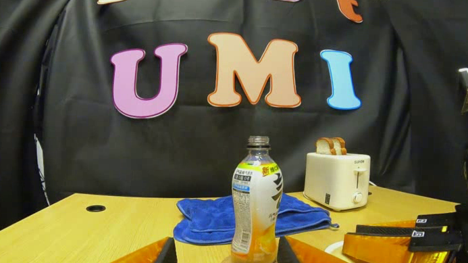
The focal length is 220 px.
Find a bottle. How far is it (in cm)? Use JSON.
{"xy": [256, 180], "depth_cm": 22.8}
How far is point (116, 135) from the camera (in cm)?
66.6
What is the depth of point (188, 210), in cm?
43.6
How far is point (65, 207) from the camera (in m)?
0.456
